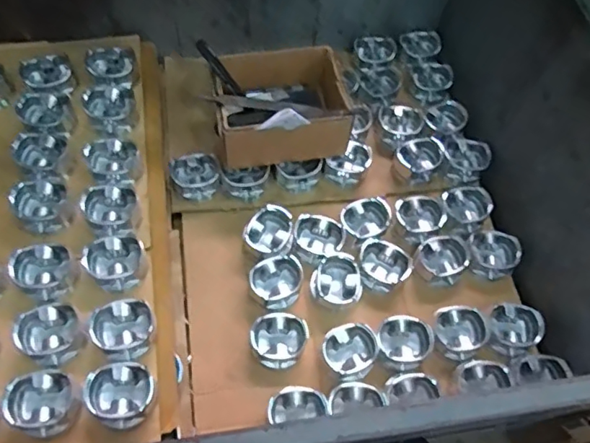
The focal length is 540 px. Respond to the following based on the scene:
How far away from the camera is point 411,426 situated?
389 millimetres

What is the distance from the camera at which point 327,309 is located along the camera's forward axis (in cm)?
80.0

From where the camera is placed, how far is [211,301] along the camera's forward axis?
0.81m

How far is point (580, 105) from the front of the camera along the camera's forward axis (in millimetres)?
650

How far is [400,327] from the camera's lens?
0.76 m

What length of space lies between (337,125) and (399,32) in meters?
0.35

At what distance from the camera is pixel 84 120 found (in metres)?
0.84

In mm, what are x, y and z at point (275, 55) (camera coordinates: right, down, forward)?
(-30, -261, 851)

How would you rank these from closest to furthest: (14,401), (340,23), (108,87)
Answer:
(14,401), (108,87), (340,23)

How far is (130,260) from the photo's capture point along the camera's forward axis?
735 mm

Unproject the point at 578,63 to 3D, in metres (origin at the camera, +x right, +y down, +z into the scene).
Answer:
(0.338, -0.188, 0.646)

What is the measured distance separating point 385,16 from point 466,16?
0.472 feet

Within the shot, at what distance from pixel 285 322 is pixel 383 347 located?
14.0cm

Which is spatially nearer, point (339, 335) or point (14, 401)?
point (14, 401)

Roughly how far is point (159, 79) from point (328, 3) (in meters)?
0.32

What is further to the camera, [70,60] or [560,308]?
[70,60]

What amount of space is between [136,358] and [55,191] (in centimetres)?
27.1

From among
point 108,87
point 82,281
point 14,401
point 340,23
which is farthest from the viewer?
point 340,23

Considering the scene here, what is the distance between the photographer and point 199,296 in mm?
806

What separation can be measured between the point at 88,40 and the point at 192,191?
0.994 feet

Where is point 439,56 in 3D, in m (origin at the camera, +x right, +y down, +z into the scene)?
(0.267, -0.304, 1.002)

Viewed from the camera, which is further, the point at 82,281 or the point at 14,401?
the point at 82,281

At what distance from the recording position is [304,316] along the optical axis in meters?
0.79
